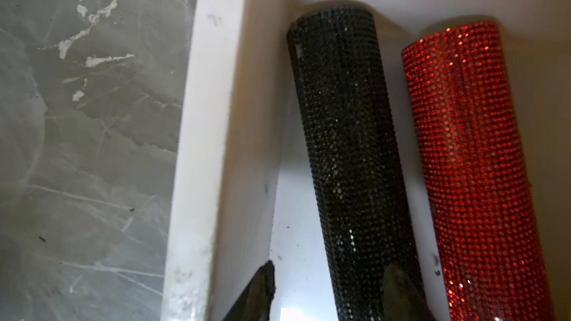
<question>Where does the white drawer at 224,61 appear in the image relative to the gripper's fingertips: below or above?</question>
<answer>In the image, the white drawer at 224,61 is above the gripper's fingertips.</answer>
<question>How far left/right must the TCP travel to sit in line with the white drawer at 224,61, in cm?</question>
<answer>Roughly 2.9 centimetres to the left for the white drawer at 224,61.</answer>
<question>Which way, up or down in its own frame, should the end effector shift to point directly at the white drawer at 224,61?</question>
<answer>To aim directly at the white drawer at 224,61, the end effector must shift, in its own frame, up.</answer>
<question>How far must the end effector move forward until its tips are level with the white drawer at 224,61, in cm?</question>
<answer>That'd be 1.5 centimetres.</answer>
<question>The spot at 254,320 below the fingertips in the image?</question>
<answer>Yes.</answer>
